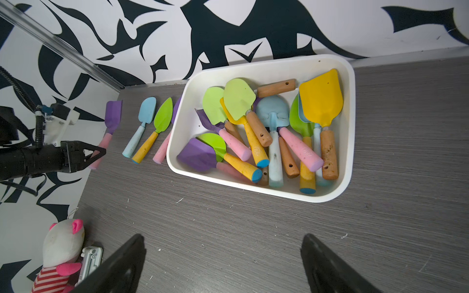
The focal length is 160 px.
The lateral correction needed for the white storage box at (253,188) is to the right.
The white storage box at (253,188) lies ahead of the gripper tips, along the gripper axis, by 0.158 m.
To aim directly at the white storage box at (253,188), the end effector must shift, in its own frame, down.
